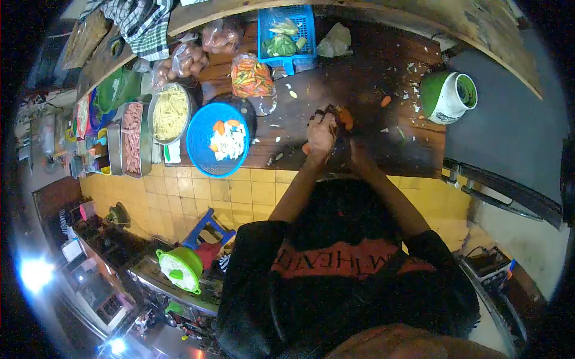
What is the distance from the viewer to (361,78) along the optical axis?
51.6 cm

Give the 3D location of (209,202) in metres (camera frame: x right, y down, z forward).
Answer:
(-0.761, 0.201, 1.536)

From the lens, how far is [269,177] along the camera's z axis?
4.709 feet

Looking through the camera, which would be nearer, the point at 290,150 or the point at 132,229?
the point at 290,150

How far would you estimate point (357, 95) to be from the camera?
1.734 feet

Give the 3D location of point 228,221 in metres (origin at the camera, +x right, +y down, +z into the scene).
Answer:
(-0.580, 0.366, 1.547)

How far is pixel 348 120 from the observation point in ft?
1.812

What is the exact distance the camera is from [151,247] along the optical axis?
1.307m

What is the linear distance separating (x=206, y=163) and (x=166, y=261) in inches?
35.75

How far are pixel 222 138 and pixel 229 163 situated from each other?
0.091 metres

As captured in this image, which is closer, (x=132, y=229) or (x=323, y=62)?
(x=323, y=62)

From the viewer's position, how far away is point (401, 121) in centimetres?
53.8

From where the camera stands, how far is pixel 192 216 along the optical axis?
158.5 cm

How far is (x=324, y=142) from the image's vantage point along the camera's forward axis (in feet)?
1.598

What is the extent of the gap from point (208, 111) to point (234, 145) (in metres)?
0.151

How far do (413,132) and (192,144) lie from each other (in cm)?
76.0

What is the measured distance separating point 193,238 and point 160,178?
0.804 meters

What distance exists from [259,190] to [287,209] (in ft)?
3.562

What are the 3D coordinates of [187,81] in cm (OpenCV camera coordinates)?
(-41.2, -38.5, 55.6)

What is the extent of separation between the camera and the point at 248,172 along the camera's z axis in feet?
4.808
